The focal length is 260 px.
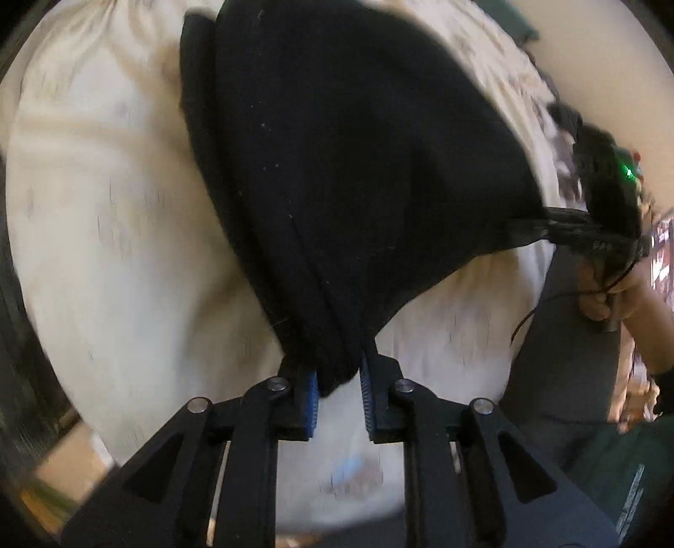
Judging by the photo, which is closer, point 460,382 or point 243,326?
point 243,326

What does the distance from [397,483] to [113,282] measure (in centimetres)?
27.6

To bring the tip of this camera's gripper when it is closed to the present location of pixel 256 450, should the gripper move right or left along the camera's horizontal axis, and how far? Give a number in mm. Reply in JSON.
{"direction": "left", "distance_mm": 21}

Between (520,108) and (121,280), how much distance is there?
2.315ft

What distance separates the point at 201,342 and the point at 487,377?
0.264m

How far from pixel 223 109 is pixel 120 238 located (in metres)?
0.098

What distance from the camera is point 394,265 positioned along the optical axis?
176 mm

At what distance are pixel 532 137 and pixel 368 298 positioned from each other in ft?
1.709

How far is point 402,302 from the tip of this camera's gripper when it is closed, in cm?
7.2

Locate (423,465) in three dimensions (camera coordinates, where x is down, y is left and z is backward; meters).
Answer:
(0.050, -0.023, -0.050)

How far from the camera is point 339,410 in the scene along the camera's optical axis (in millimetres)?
171

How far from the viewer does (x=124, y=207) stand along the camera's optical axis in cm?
11.7

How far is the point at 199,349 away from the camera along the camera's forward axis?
13.7 cm

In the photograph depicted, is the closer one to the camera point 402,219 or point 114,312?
point 114,312

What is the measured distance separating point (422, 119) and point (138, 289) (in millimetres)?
249

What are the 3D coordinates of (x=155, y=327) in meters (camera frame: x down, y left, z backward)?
(0.034, 0.108, -0.126)

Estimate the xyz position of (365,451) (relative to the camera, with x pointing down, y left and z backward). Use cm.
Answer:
(14.6, -2.4, -17.2)

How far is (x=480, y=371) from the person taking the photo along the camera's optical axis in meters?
0.220

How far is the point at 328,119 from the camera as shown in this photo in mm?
167

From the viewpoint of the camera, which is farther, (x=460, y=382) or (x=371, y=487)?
(x=460, y=382)

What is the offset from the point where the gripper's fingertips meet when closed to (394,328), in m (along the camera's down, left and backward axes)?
(0.008, -0.044, -0.057)

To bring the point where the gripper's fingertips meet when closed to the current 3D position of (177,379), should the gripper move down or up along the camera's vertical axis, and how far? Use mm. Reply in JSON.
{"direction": "down", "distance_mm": 30}

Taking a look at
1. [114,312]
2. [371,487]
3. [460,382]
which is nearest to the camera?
[114,312]

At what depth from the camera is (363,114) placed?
177 millimetres

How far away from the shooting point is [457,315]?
217 mm

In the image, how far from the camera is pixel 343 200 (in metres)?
0.165

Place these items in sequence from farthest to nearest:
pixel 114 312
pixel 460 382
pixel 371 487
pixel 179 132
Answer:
pixel 460 382 → pixel 371 487 → pixel 179 132 → pixel 114 312
